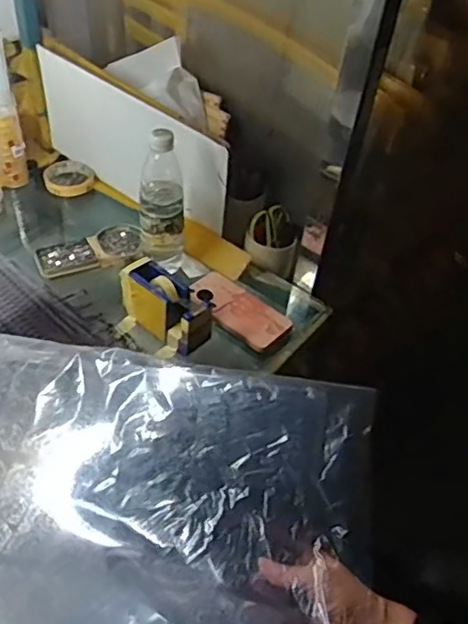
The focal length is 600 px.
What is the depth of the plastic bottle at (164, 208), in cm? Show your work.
Edge pixels: (162, 127), (161, 265)
Actual span: about 20.2 cm
Span in the image = sqrt((162 - 161)^2 + (265 - 127)^2) = 138 px
Distance from the camera = focal length * actual span / span in the image = 600 * 20.2 / 138 = 87.8 cm
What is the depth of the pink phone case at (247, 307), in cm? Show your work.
Edge pixels: (195, 281), (281, 341)
Actual span: about 15.3 cm
Span in the image = sqrt((281 - 195)^2 + (341 - 281)^2) = 105 px
Distance from the camera = focal length * actual span / span in the image = 600 * 15.3 / 105 = 87.4 cm
